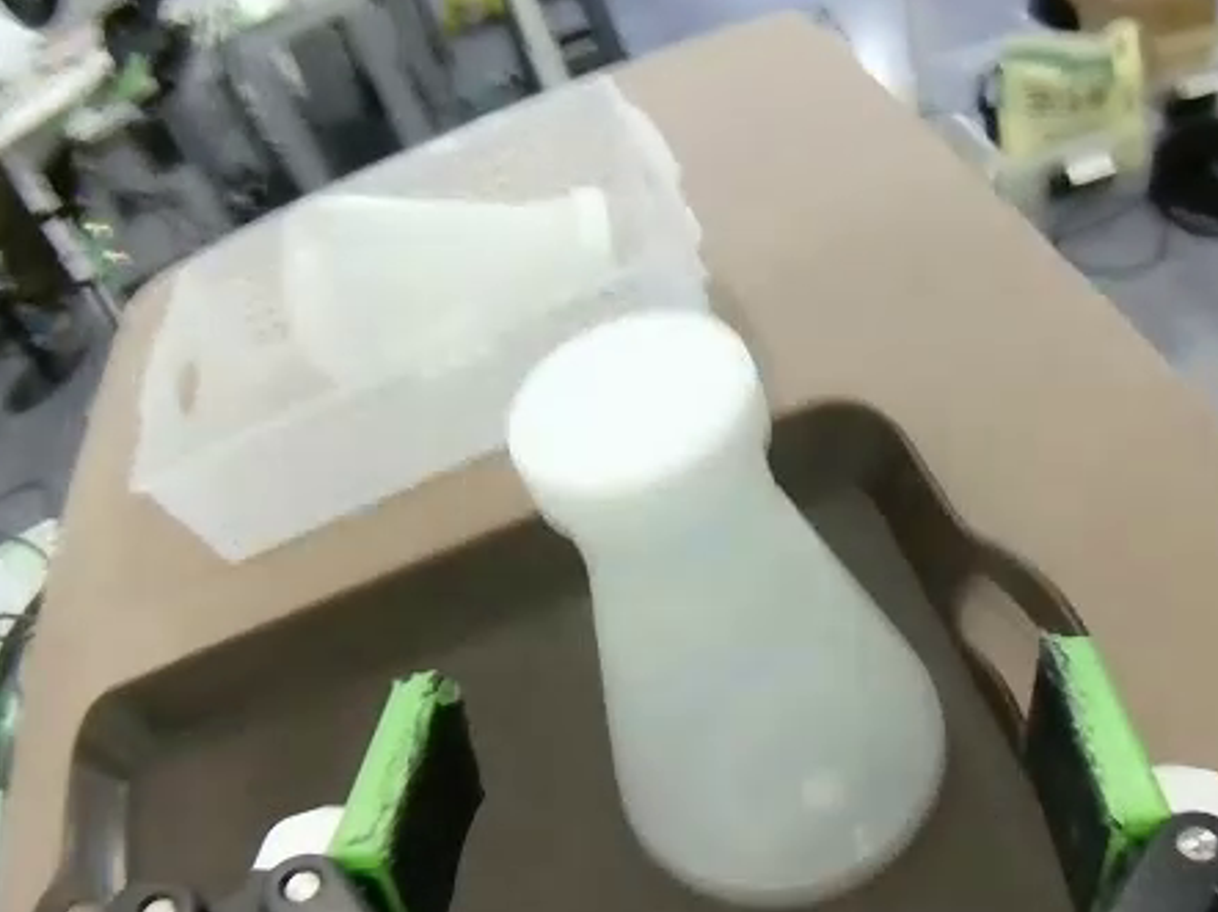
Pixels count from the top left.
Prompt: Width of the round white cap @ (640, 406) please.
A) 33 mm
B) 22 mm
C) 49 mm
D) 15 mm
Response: C)

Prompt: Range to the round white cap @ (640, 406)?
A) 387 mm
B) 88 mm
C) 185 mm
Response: C)

